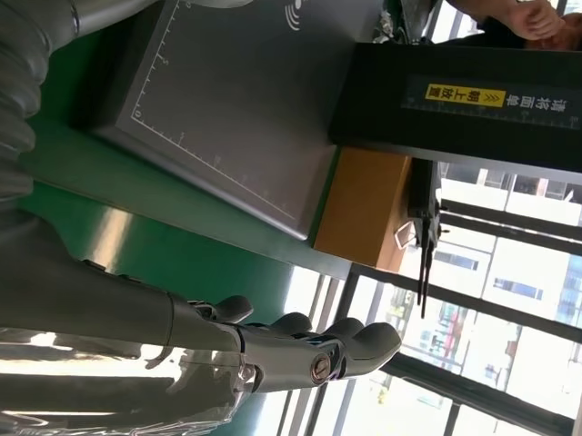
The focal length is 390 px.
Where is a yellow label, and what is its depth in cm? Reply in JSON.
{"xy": [442, 93], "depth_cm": 50.9}
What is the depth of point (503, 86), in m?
0.480
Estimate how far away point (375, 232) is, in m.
0.660
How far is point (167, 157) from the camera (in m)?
0.314
